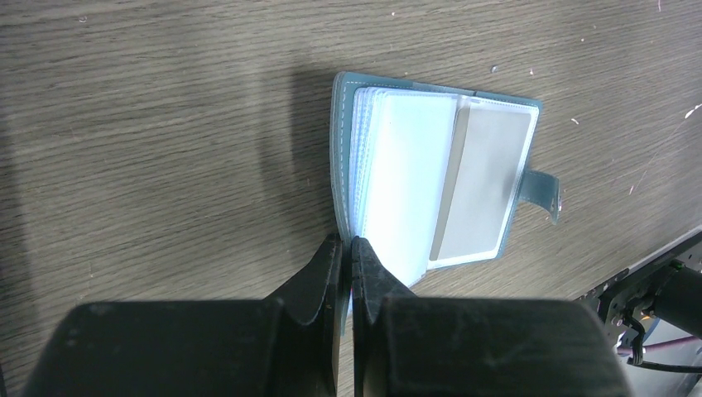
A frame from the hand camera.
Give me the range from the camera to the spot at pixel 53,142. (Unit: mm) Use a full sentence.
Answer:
The picture puts the spot at pixel 53,142 at a depth of 114 millimeters.
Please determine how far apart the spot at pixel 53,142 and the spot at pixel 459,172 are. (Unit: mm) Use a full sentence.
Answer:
The Euclidean distance from the spot at pixel 53,142 to the spot at pixel 459,172 measures 170 millimeters.
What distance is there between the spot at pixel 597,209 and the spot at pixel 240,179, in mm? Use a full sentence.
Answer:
distance from the spot at pixel 597,209 to the spot at pixel 240,179 is roughly 289 millimeters
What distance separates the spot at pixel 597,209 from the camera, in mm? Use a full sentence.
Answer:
The camera is separated from the spot at pixel 597,209 by 293 millimeters.
